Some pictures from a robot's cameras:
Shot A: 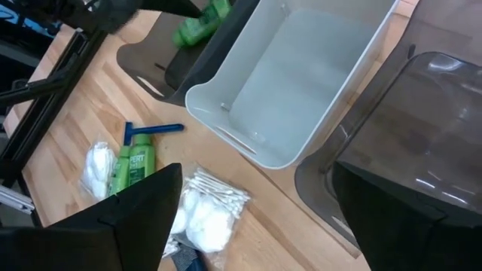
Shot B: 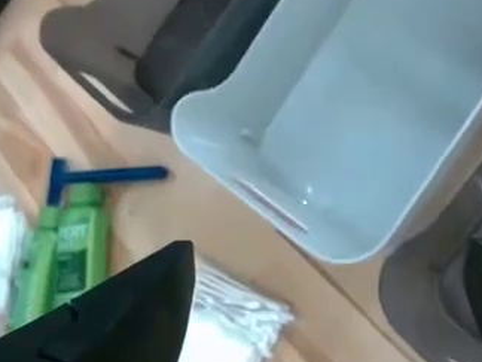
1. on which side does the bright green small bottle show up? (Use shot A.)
left
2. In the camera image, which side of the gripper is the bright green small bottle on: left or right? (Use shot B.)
left
